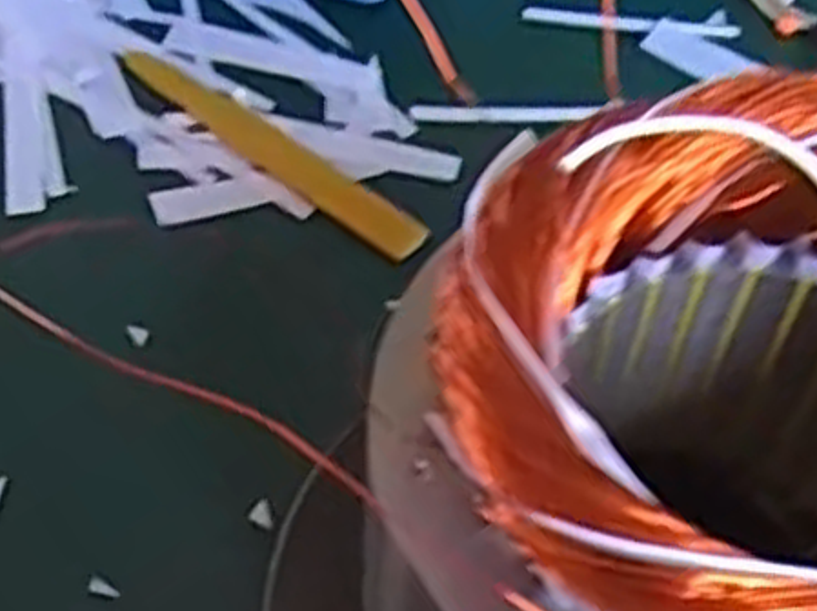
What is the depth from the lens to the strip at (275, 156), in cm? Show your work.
Opposite edges: (126, 53), (418, 250)
Real span across the line of sight: about 12.1 cm
Span in the image = sqrt((418 - 126)^2 + (250 - 53)^2) = 352 px
Focal length: about 1290 px
Depth = focal length * real span / span in the image = 1290 * 12.1 / 352 = 44.3 cm
